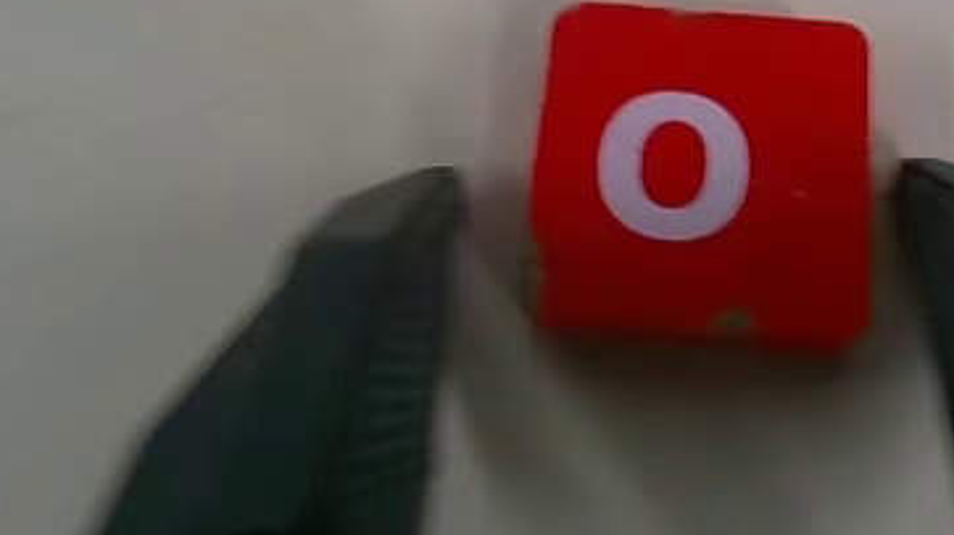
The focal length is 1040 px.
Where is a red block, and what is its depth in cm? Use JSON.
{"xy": [704, 140], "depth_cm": 10.0}
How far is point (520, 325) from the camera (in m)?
0.11
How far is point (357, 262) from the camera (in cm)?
8.0
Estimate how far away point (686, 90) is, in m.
0.10
